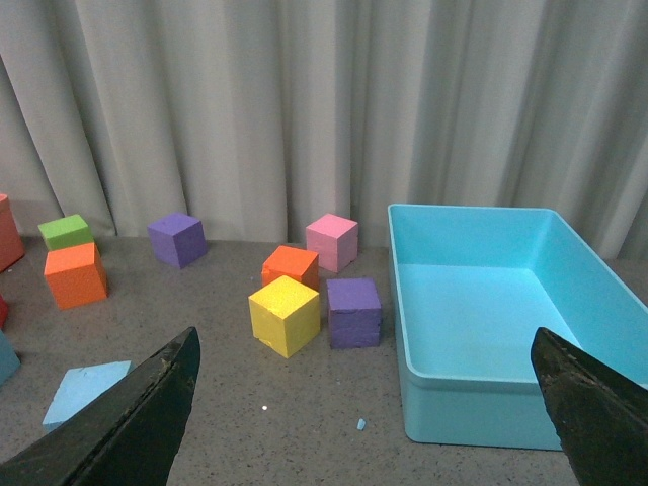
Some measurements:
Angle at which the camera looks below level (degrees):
30
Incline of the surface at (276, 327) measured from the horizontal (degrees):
89
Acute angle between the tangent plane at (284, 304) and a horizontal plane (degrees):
2
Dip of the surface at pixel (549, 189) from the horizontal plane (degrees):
89
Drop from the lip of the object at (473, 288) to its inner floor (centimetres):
9.7
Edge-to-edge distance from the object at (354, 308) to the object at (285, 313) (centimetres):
1.1
